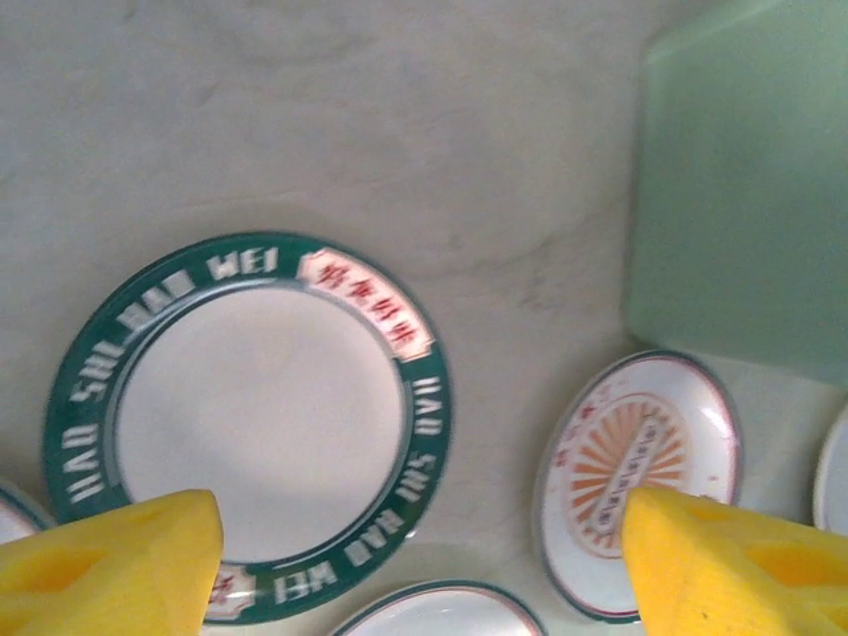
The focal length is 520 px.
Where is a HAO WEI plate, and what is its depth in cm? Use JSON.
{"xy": [259, 418], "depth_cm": 25.0}
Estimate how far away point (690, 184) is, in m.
0.300
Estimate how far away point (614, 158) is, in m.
0.326
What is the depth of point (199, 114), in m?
0.230
